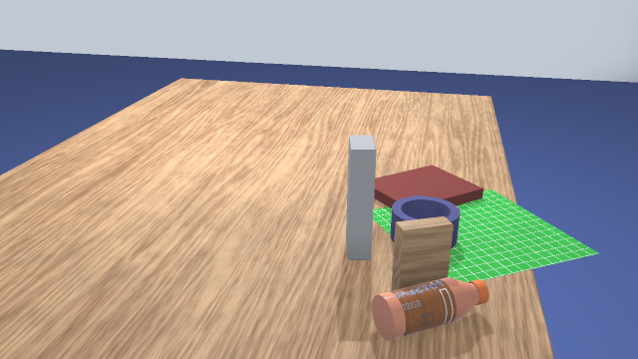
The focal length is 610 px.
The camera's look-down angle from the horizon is 22°.
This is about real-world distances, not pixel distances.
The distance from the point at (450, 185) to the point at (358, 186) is 12 in.
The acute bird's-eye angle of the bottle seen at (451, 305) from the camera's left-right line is 24°.
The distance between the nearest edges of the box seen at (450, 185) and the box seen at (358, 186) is 4 in.
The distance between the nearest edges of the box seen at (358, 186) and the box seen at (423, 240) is 3 in.
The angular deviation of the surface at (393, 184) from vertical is 90°.
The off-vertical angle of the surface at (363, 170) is 0°.
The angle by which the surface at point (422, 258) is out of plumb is 0°.
